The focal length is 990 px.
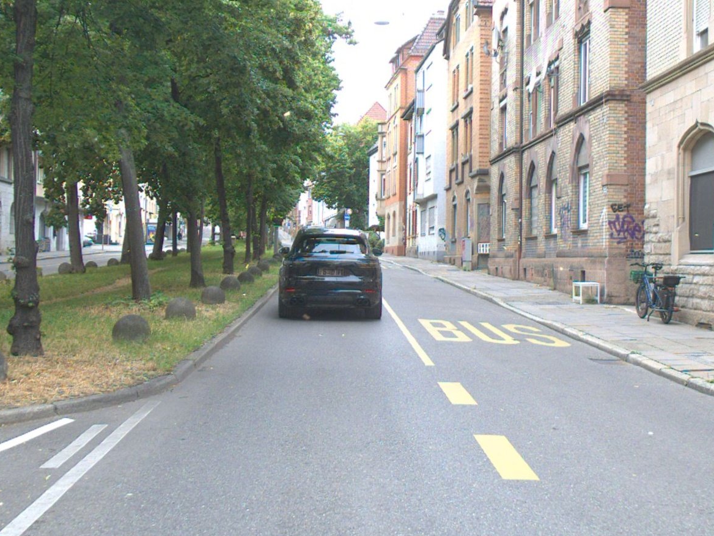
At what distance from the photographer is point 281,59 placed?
22852mm

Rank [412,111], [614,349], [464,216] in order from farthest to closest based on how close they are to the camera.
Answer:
[412,111], [464,216], [614,349]

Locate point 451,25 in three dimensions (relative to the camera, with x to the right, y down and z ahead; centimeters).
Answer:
(512, -1251, 5293)

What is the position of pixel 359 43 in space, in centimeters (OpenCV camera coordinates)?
(12, -1041, 4766)

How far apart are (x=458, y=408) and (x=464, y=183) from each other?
39.8m

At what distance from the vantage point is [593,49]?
25.6 m

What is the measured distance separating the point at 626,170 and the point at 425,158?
37169 millimetres

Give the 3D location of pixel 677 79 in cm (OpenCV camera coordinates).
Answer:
(633, -355, 1924)

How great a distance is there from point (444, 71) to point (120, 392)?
50299 millimetres

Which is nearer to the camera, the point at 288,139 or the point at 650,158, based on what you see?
the point at 650,158

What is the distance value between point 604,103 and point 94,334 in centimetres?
1557

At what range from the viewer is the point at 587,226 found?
27114mm

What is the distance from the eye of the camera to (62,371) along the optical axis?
9.77 meters

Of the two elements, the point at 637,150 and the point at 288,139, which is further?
the point at 288,139

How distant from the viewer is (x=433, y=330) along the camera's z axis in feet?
55.8

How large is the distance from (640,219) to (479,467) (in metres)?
18.7

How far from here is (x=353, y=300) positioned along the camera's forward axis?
58.1ft

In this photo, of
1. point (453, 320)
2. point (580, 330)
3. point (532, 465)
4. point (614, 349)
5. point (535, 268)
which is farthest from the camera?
point (535, 268)

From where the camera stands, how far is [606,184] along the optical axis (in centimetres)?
2438

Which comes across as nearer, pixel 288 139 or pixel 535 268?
pixel 288 139

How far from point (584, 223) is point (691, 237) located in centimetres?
824

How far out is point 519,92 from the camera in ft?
118

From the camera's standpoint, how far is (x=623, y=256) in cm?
2412
